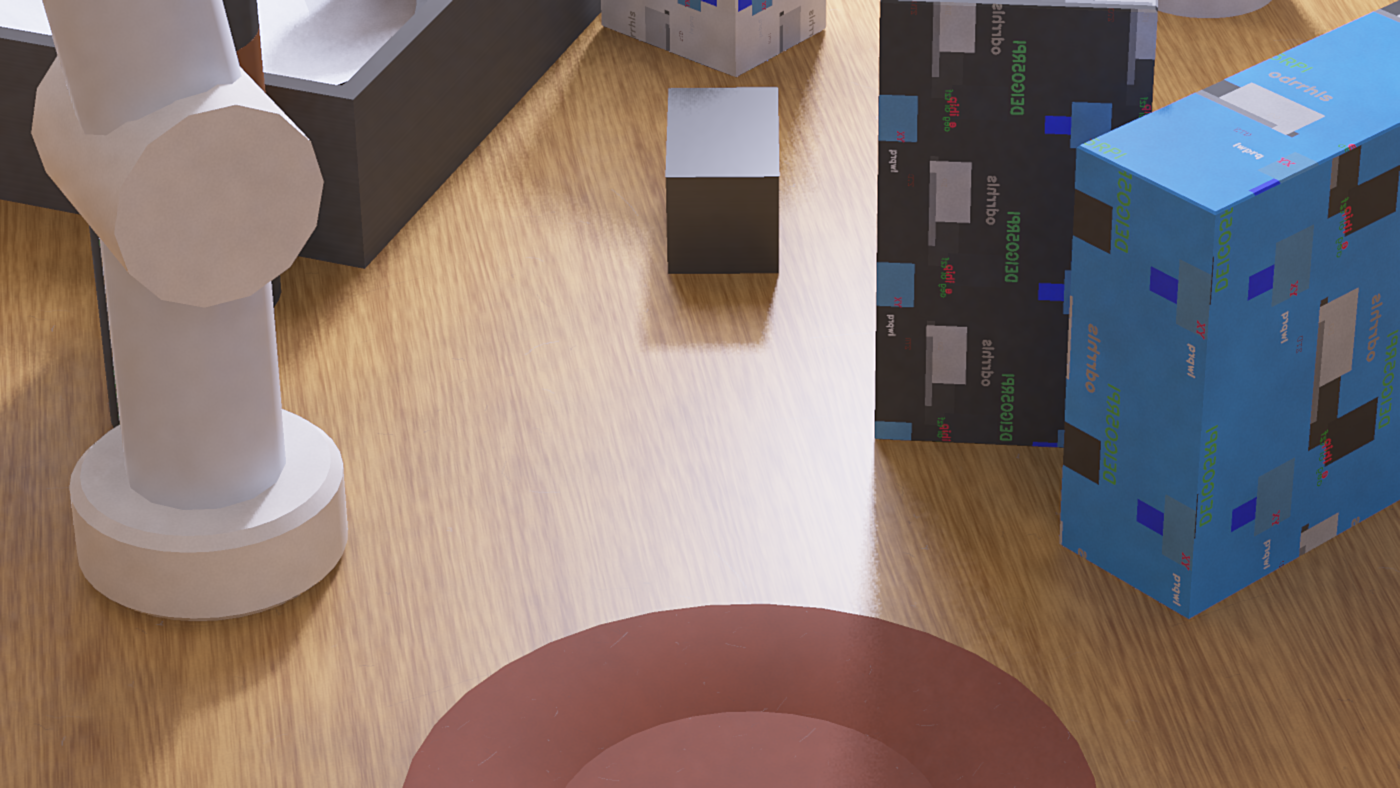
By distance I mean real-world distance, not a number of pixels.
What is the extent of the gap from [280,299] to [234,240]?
9.85 inches

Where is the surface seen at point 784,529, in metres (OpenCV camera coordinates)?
(0.030, 0.048, 1.351)

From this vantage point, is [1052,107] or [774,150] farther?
[774,150]

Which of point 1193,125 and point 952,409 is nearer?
point 1193,125

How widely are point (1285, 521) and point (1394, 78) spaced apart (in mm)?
155

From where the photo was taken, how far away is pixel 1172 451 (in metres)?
1.275

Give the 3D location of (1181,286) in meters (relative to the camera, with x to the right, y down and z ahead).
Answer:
(0.156, -0.035, 1.242)

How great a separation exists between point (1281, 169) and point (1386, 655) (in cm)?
17.0

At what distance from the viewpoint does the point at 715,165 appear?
148.8 cm

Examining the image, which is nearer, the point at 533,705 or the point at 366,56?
the point at 533,705

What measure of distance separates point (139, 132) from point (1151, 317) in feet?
1.094

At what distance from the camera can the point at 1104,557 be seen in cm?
132.3

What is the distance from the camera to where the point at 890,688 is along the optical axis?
1253 mm

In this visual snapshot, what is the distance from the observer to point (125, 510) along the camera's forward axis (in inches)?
51.32

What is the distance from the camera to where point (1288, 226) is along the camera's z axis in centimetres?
124.7

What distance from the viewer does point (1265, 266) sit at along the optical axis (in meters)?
1.247

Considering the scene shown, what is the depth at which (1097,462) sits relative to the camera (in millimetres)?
1307
